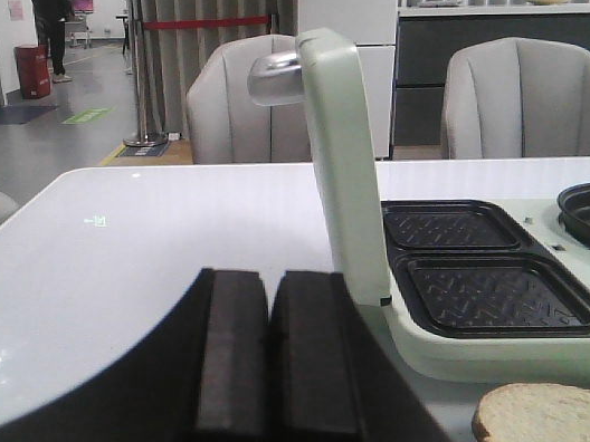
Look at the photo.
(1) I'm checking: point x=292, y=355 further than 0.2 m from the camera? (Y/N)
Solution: N.
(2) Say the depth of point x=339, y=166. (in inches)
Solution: Approximately 12.5 in.
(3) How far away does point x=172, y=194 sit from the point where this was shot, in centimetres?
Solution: Approximately 80.4 cm.
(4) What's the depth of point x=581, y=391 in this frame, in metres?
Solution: Approximately 0.350 m.
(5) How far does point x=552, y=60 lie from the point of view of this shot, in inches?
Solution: Approximately 53.6 in.
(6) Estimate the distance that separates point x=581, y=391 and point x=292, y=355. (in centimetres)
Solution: Approximately 32.6 cm.
